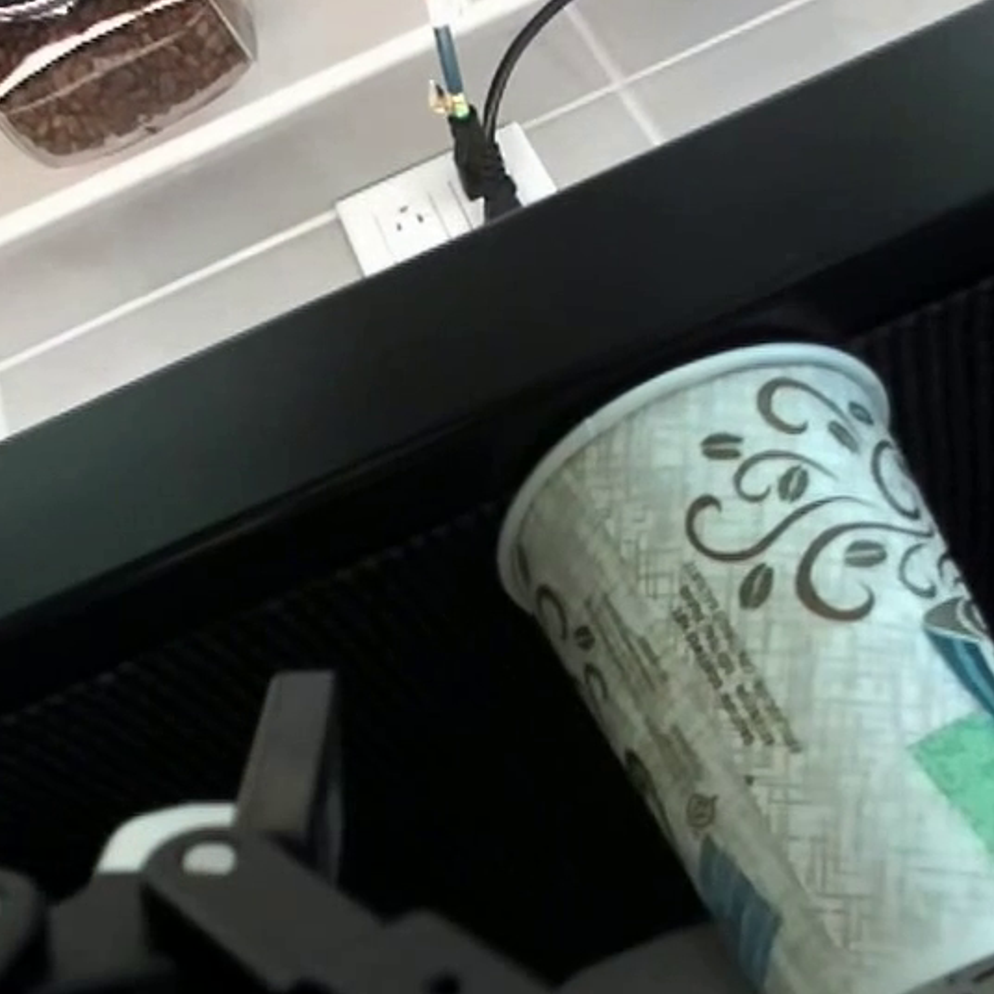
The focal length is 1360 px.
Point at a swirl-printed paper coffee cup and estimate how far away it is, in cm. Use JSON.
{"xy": [729, 570], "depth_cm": 23.1}
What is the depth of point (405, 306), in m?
0.272
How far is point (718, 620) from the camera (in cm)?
22.8
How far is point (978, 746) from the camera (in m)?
0.212
